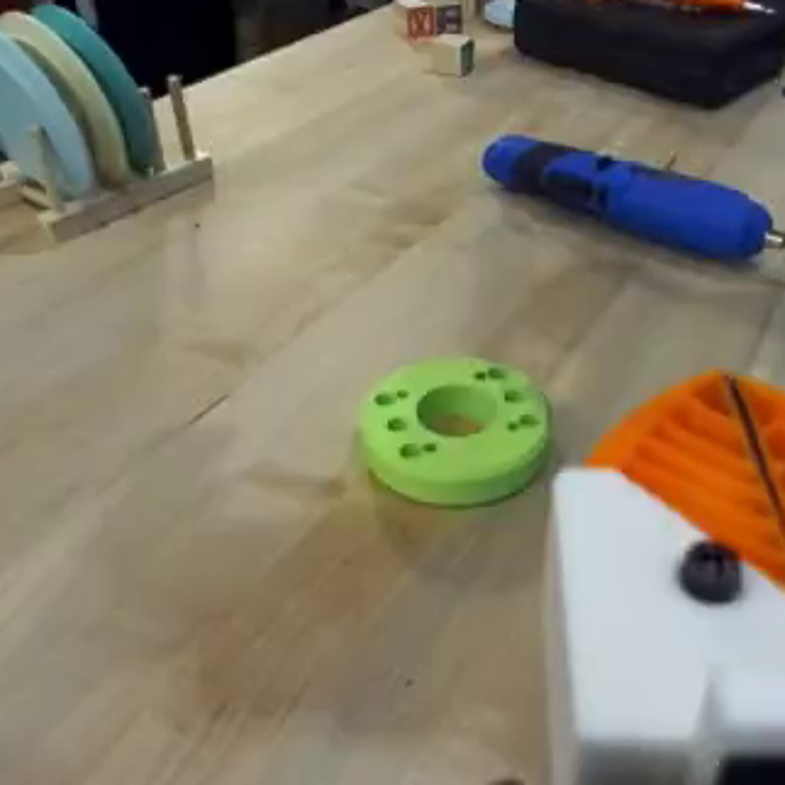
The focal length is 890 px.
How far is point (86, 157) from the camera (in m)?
0.540
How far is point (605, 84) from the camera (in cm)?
83.8
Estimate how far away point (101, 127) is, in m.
0.541
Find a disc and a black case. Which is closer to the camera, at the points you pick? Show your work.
Disc: at (6, 79), depth ≈ 52.3 cm
Black case: at (696, 57), depth ≈ 76.8 cm
Comparison: 52.3 < 76.8
Closer: disc
